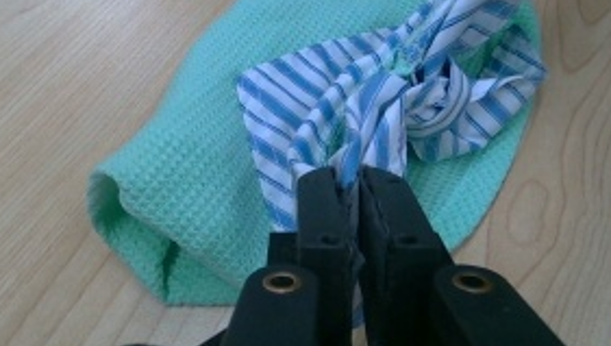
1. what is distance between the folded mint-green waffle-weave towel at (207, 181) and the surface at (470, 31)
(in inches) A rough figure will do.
4 inches
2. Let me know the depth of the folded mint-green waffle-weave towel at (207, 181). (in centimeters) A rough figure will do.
13 centimeters
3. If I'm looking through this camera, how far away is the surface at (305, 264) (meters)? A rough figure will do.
0.08 meters
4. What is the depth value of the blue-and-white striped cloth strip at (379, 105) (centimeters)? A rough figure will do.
13 centimeters
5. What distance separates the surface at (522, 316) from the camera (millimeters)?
62 millimeters
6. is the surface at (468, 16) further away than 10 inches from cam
no
